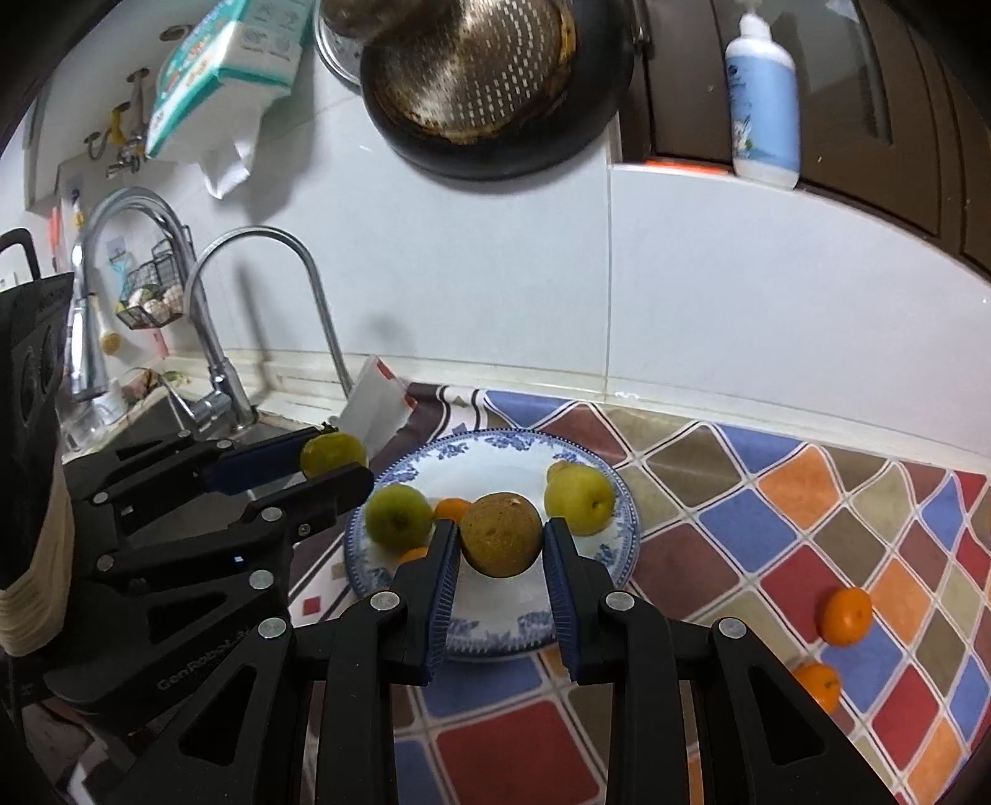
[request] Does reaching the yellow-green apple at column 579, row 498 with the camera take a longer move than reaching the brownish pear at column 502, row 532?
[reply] yes
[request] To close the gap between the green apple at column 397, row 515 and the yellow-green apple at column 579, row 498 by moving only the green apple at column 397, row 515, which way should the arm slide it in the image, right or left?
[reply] right
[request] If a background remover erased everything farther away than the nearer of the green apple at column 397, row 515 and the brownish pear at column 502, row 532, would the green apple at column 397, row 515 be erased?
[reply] yes
